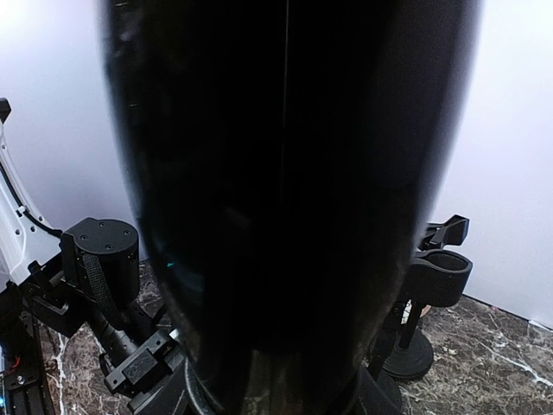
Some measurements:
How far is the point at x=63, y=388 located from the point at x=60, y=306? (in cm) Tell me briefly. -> The distance from the point at x=63, y=388 to the point at x=60, y=306 is 23.1 cm.
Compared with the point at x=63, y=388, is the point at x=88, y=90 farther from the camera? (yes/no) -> yes
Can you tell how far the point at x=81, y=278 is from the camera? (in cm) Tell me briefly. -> The point at x=81, y=278 appears at a camera distance of 21.6 cm.
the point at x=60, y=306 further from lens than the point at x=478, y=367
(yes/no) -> no
